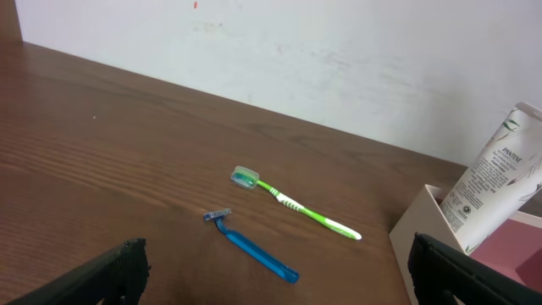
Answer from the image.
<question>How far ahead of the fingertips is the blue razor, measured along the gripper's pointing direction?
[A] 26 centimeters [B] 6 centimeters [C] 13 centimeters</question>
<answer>C</answer>
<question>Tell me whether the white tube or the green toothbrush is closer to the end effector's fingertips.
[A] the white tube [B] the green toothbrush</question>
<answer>A</answer>
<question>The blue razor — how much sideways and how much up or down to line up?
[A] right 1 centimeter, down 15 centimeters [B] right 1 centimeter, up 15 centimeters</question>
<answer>A</answer>
